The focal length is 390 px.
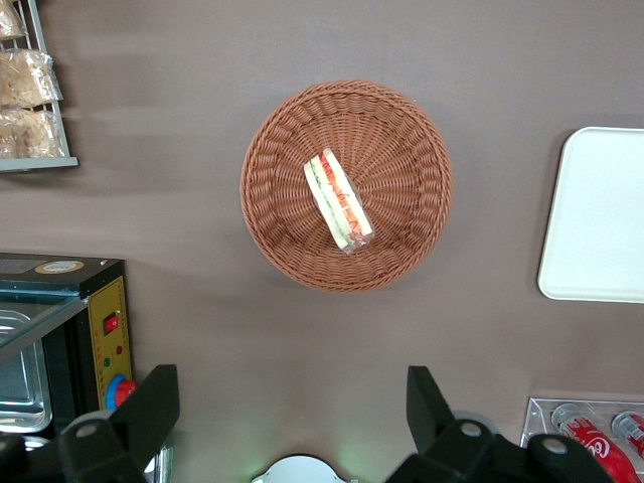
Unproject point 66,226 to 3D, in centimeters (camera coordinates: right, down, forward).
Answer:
(-41.3, -3.2, 62.1)

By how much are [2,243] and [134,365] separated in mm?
291

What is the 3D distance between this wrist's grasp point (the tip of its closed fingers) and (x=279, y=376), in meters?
0.550

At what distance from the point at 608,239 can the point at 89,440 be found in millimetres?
715

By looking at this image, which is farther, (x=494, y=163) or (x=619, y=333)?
(x=619, y=333)

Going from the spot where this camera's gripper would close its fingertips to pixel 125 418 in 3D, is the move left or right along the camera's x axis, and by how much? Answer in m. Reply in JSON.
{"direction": "left", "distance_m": 0.046}

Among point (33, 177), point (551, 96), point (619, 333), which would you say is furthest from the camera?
point (619, 333)

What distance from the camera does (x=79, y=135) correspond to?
58.4 centimetres

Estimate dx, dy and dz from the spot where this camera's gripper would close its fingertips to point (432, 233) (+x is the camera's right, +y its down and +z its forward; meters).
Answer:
(0.164, -0.071, 0.388)

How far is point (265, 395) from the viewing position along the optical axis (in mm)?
692

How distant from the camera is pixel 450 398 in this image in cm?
68.5

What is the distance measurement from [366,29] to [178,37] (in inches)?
10.43

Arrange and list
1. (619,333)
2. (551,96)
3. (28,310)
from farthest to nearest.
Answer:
(619,333) → (551,96) → (28,310)

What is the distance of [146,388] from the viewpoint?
127 mm

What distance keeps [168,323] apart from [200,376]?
0.368 feet

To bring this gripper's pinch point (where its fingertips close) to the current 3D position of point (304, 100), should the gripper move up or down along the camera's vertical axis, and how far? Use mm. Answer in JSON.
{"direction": "up", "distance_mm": 245}

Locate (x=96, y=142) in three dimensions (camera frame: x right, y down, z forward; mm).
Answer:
(-346, -158, 586)

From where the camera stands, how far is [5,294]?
1.726 feet

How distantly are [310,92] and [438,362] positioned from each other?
18.93 inches

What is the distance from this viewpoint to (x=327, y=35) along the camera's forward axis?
54.2 centimetres

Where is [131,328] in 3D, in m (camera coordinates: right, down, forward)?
(-0.330, 0.140, 0.663)

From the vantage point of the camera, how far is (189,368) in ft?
2.235

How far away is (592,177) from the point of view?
1.904 ft

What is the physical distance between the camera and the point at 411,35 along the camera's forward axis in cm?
53.9

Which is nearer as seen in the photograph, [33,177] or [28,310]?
[28,310]

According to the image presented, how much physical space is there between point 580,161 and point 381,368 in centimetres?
44.9

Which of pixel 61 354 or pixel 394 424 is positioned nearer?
pixel 61 354
